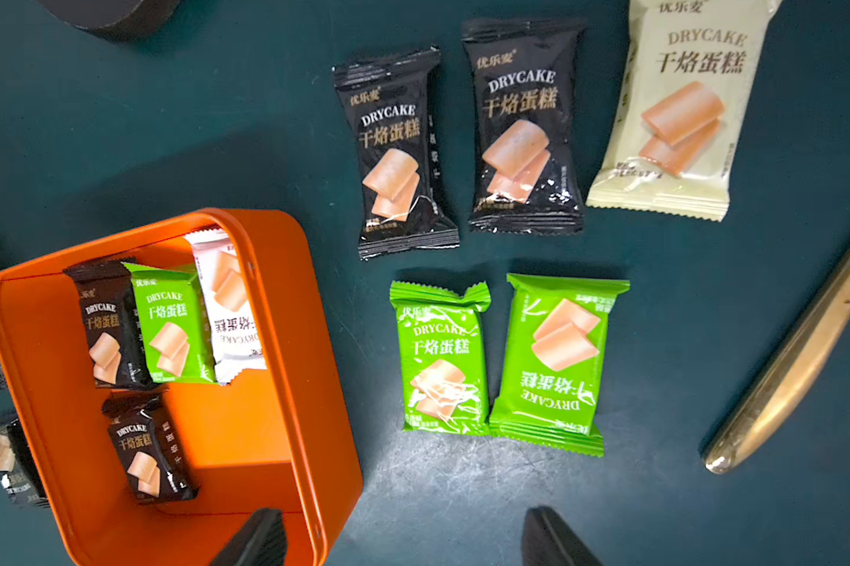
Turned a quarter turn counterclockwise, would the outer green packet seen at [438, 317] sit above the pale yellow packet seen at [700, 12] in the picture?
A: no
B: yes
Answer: A
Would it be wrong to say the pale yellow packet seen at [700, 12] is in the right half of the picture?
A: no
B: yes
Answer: A
